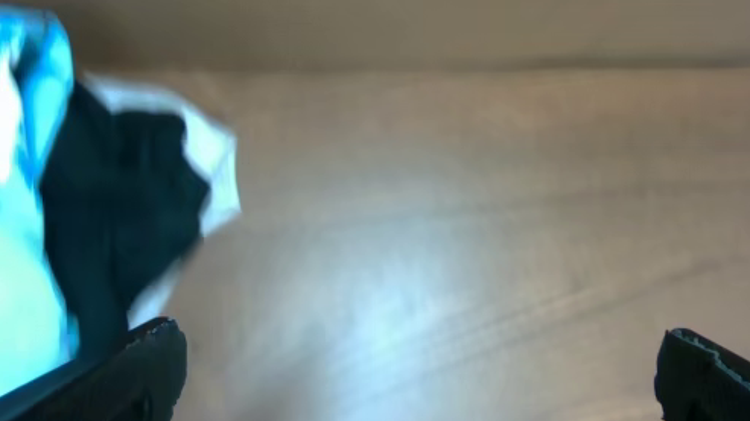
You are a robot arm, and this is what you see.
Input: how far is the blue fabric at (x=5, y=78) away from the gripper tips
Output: 27.2cm, roughly.
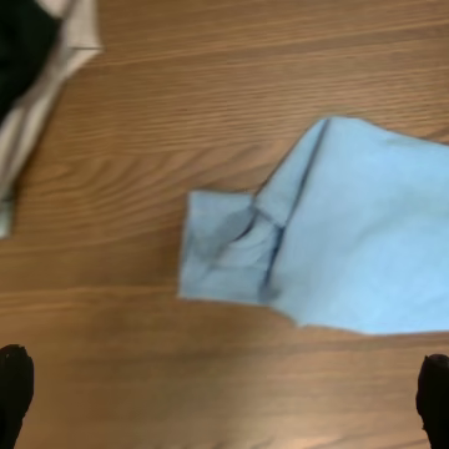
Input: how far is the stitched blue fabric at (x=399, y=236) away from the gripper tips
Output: 32.2cm, roughly.
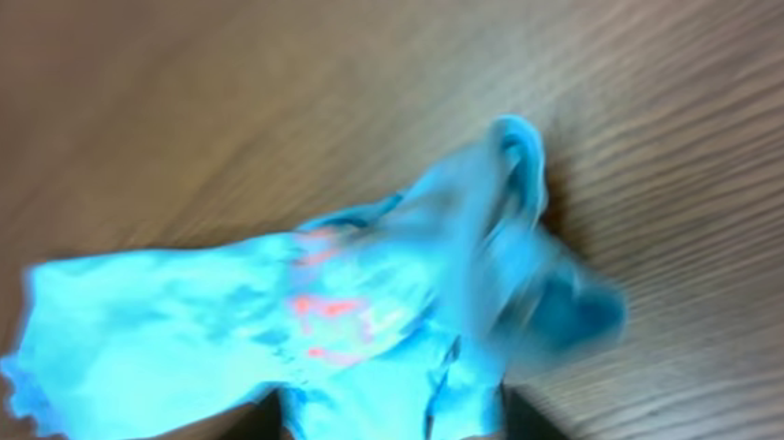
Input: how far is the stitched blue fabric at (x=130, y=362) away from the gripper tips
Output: 41.3cm, roughly.
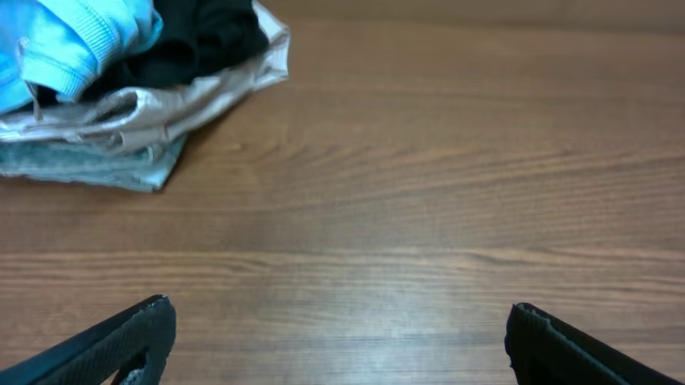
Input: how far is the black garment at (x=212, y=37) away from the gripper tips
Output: 28.4cm, roughly.
